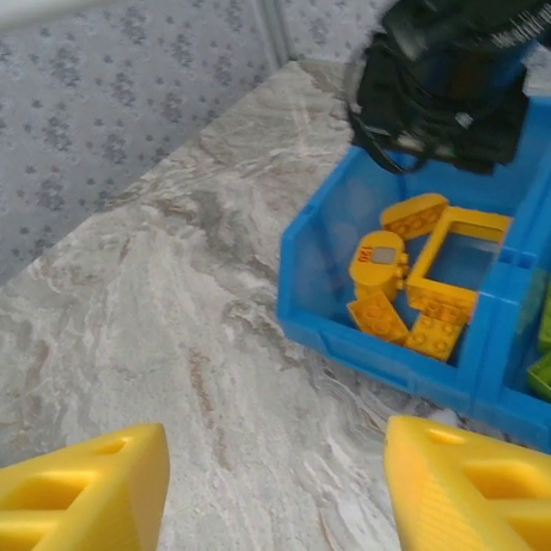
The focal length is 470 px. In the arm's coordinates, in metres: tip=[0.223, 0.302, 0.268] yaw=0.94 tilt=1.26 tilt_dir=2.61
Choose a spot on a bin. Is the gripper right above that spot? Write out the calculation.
Bin: at (365, 336)
Spot straight below the gripper: below the image
Offset right in the image ≈ 0.012 m
Offset up in the image ≈ 0.161 m
Image right, in the arm's axes = (cos(yaw), sin(yaw)) = (cos(0.94), sin(0.94)) = (0.590, 0.808)
Image up, in the arm's axes = (-sin(yaw), cos(yaw)) = (-0.808, 0.590)
Move = offset right · image right + offset up · image up = 0.012 · (0.590, 0.808) + 0.161 · (-0.808, 0.590) = (-0.123, 0.105) m
New position = tip + move = (0.223, 0.302) + (-0.123, 0.105) = (0.100, 0.407) m
Length of the move = √((-0.123)² + 0.105²) = 0.162 m
Lined up (within 0.02 m)? 0.162 ≥ 0.02, so no
